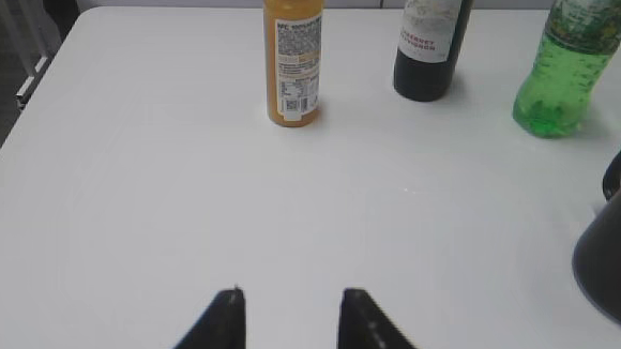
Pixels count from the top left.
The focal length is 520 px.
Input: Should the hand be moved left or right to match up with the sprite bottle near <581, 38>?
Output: right
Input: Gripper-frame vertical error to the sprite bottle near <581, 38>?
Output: up 3.9 cm
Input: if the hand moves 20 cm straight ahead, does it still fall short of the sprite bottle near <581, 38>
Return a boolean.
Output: true
